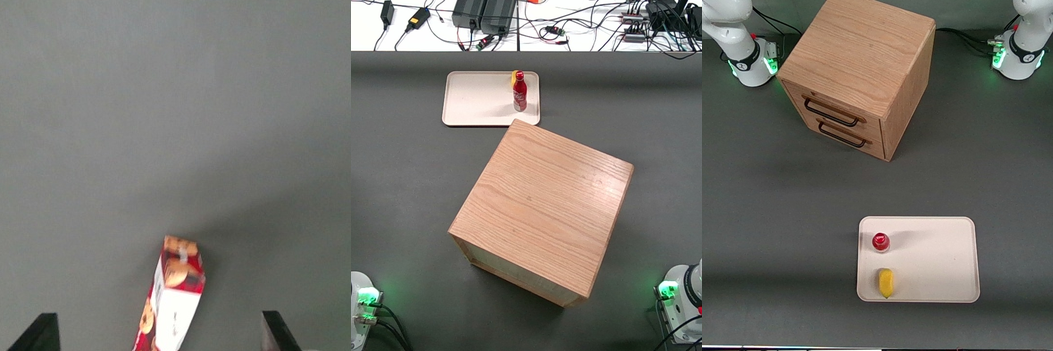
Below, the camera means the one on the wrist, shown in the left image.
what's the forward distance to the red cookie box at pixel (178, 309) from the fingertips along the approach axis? 191 mm
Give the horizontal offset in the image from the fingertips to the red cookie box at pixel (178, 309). right 8 mm
